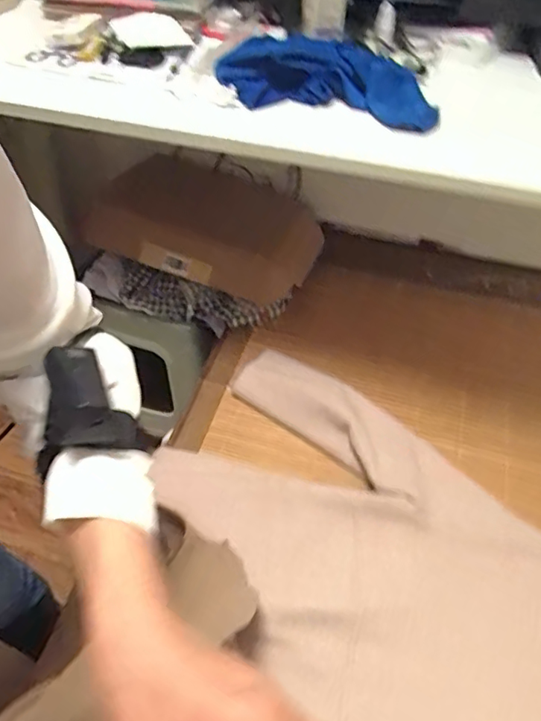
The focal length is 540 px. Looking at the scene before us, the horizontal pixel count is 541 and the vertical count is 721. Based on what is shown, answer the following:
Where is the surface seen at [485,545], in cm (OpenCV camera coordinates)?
(27.9, 24.0, 69.9)

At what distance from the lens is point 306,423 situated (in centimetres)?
82.3

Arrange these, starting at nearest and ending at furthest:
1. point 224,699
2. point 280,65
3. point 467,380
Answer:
1. point 224,699
2. point 280,65
3. point 467,380

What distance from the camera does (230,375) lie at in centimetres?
90.1

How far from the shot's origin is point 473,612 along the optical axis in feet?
2.171

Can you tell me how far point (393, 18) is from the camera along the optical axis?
2.250 feet

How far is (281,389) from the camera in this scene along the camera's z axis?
33.24 inches

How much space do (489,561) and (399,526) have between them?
117 mm

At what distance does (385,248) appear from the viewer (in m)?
1.142

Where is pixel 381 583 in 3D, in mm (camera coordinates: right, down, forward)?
(140, 283, 683)

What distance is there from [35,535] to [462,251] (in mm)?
1107

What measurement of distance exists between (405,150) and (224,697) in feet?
1.833

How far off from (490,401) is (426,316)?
19.7 cm

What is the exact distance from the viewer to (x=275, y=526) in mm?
722

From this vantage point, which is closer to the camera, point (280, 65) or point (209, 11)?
point (280, 65)

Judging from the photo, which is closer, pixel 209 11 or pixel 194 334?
pixel 209 11

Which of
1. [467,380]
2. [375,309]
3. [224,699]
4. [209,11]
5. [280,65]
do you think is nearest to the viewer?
[224,699]

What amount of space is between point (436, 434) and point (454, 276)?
393mm

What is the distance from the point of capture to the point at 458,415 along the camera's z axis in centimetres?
87.8

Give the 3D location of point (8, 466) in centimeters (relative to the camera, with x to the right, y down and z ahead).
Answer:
(-61.8, 25.0, 127.1)

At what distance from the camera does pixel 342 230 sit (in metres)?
1.156

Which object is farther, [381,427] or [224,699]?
[381,427]

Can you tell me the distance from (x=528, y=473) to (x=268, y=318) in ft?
1.635
